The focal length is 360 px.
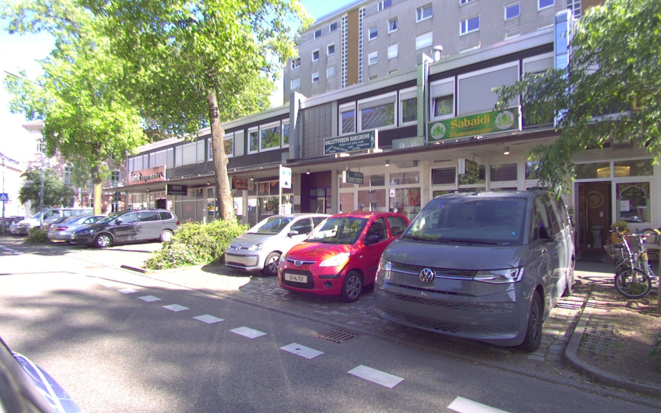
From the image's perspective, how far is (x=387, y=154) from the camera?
13116 millimetres

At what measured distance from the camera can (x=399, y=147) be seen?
14.7 meters

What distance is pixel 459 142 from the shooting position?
11.3 meters

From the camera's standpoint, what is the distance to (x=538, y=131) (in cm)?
1184

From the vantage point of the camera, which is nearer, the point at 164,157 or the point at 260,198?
the point at 260,198

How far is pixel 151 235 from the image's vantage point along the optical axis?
17.9 metres

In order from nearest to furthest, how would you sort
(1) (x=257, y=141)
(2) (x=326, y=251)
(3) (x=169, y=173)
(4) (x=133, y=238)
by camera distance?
(2) (x=326, y=251), (4) (x=133, y=238), (1) (x=257, y=141), (3) (x=169, y=173)

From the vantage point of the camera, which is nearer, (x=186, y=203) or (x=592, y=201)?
(x=592, y=201)

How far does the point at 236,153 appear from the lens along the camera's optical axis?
2273cm

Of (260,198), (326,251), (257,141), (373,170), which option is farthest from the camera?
(257,141)

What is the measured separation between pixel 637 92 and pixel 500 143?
544 cm

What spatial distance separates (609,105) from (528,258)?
4.32 meters

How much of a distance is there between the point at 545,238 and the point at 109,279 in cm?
923

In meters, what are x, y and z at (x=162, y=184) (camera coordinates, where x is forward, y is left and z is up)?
(24.85, 11.68, 1.46)

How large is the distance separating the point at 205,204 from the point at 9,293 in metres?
18.3

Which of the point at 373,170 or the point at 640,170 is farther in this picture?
the point at 373,170

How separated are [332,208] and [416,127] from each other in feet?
18.0

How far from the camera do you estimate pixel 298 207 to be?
747 inches

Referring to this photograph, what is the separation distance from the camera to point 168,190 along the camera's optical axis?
994 inches

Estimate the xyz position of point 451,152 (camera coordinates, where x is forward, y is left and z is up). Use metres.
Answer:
(12.47, -4.21, 1.83)

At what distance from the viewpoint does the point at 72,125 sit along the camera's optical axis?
1928 cm

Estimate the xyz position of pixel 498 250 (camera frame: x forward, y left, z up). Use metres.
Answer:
(3.95, -1.85, -0.47)

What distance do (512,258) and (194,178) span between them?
83.5 ft
